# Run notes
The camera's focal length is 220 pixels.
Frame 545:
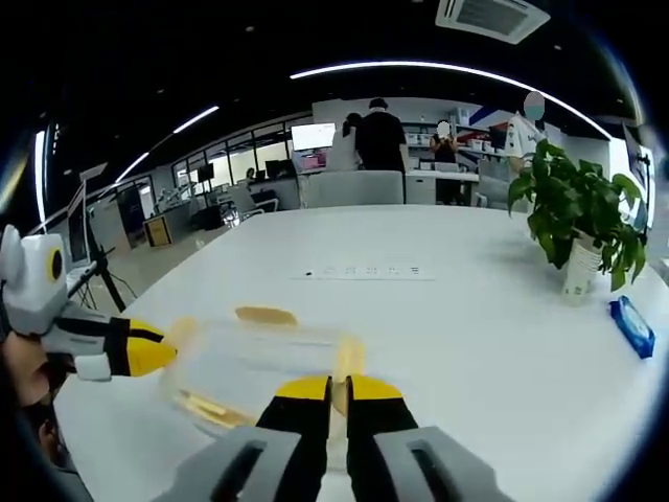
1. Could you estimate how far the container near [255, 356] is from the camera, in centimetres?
~24 cm
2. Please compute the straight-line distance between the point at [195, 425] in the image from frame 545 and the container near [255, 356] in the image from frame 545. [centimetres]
~12 cm
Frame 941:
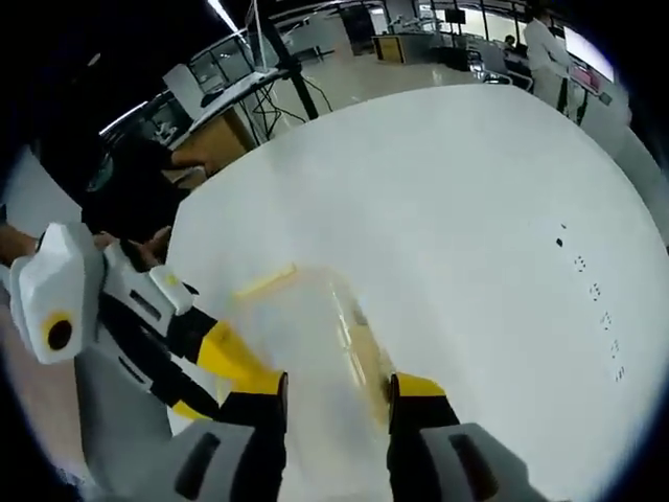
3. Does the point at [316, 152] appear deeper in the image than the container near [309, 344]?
yep
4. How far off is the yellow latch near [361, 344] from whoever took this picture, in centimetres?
~19 cm
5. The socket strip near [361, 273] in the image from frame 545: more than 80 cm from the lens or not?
nope
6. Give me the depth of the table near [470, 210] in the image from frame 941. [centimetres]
~22 cm
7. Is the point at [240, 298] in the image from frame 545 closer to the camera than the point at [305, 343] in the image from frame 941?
nope
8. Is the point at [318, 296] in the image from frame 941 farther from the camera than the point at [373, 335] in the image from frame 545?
nope
